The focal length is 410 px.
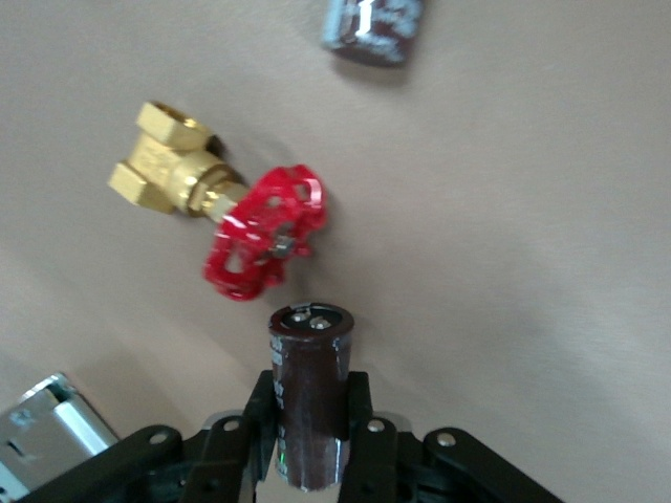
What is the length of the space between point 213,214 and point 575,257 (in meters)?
0.138

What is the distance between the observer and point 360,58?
0.138m

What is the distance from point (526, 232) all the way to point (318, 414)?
104 millimetres

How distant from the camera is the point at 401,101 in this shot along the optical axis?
151 mm

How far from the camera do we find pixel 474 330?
0.169 meters

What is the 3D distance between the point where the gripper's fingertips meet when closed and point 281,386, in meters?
0.034

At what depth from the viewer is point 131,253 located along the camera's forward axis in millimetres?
174

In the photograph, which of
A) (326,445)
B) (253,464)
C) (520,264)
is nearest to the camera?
(253,464)

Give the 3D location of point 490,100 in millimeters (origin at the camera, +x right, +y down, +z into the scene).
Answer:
(55, -57, 148)

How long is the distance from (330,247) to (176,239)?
65mm

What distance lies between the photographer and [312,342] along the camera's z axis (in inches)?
5.09

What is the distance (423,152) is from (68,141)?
143 millimetres

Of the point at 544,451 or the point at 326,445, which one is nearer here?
the point at 326,445

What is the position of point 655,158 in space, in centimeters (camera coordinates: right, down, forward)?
(11.6, -3.6, 14.8)

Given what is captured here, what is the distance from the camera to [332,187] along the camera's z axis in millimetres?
160

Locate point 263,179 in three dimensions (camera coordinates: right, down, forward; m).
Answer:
(-0.022, -0.023, 0.121)

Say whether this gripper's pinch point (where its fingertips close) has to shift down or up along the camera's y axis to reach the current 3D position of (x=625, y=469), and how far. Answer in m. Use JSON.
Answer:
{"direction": "down", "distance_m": 0.032}

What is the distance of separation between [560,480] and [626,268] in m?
0.100

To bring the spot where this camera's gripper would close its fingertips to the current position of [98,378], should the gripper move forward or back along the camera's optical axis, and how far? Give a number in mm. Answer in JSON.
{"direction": "forward", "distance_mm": 26}

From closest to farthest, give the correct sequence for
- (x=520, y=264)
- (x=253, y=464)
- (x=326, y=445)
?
1. (x=253, y=464)
2. (x=326, y=445)
3. (x=520, y=264)

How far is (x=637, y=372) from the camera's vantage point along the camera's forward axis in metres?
0.167

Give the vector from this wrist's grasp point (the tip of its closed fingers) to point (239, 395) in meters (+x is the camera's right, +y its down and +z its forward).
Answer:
(-0.035, 0.002, 0.021)

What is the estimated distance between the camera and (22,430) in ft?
0.563

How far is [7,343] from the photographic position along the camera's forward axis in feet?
0.623

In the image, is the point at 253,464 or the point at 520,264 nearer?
the point at 253,464

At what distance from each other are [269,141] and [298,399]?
9.6 cm

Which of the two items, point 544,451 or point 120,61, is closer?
point 120,61
